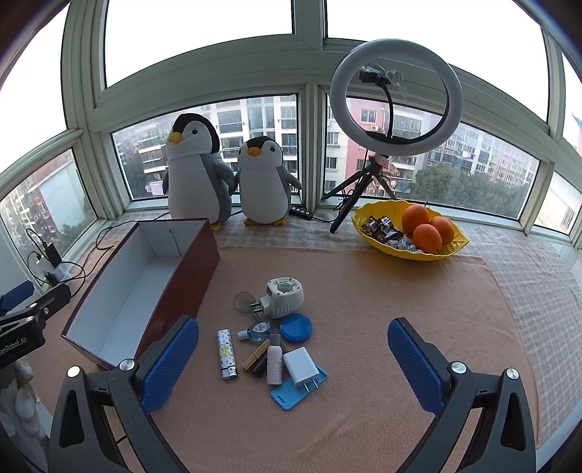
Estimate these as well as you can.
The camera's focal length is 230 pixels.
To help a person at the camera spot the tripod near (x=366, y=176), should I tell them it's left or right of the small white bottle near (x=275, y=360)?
right
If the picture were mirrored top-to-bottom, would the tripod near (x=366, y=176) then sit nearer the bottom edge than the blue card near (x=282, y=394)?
yes
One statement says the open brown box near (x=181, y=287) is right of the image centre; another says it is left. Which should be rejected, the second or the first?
the first
